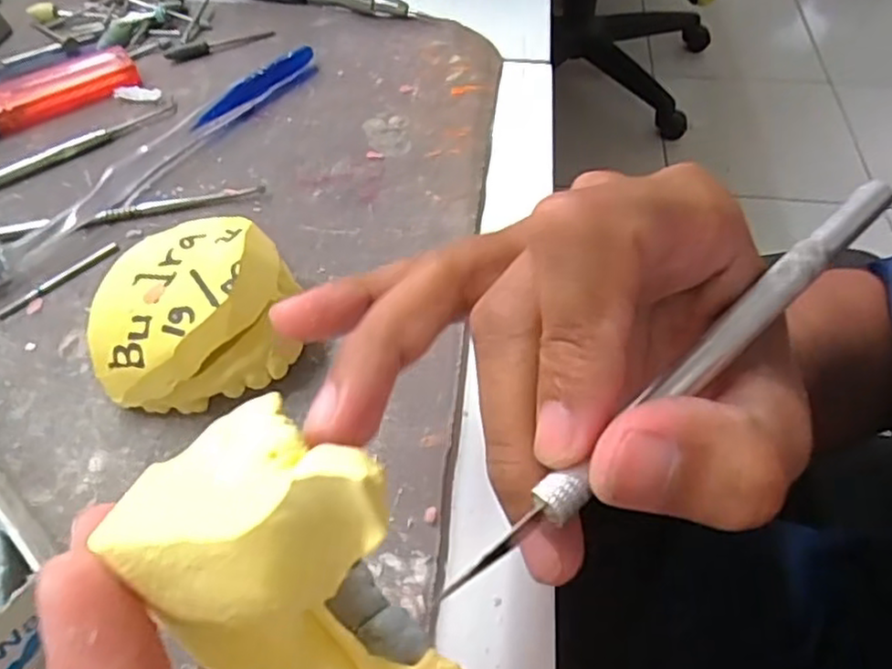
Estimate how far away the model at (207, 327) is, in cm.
20.8
